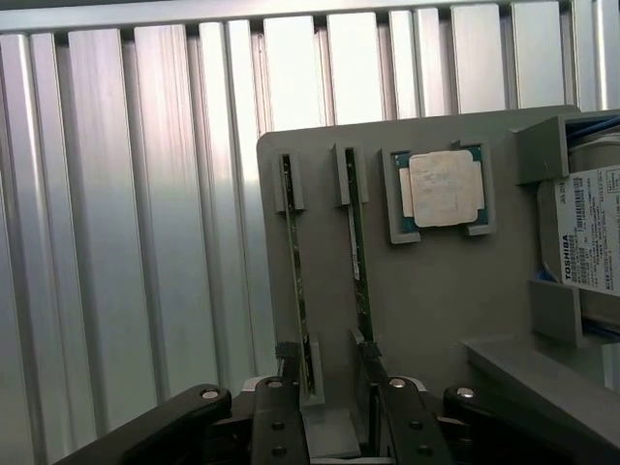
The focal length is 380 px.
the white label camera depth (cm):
19.0
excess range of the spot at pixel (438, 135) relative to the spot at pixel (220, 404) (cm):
13.9
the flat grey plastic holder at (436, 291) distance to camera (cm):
23.6
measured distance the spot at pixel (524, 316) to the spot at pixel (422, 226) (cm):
9.2
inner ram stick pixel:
(359, 242)
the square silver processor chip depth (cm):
22.2
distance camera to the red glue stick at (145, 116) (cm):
not in view
